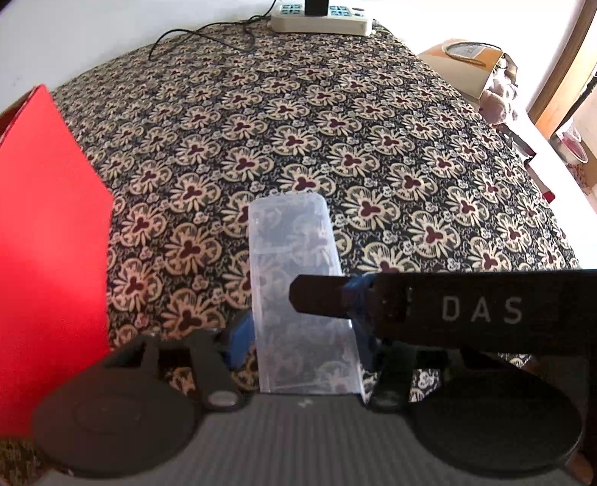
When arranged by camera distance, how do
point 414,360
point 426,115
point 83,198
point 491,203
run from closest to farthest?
point 414,360 → point 83,198 → point 491,203 → point 426,115

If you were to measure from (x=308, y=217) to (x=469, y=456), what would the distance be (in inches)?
5.80

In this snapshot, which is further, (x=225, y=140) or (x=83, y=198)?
(x=225, y=140)

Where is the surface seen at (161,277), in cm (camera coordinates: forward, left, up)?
(17.8, 9.5, -2.3)

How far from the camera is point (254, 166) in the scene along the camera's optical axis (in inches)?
8.80

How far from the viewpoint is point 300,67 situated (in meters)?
0.309

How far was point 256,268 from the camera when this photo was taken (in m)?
0.159

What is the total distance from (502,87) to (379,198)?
0.484 metres

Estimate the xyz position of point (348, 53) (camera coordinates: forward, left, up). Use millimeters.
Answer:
(333, -70, 272)

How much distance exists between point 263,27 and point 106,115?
0.309 metres

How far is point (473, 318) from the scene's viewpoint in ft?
0.185

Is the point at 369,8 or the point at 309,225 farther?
the point at 369,8

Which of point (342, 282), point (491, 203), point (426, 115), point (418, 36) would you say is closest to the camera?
point (342, 282)

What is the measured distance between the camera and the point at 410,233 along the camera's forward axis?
0.196 meters

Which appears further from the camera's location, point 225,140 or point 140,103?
point 140,103

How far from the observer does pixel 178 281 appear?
177mm

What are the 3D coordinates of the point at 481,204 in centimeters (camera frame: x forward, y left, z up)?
(21.1, -16.2, 3.5)

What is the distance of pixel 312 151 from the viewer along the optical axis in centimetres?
23.3

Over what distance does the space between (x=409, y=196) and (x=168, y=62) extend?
39.5 centimetres

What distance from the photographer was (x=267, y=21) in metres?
0.409

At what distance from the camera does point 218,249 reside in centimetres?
18.8

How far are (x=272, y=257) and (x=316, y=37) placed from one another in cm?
39.1

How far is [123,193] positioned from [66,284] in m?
0.114
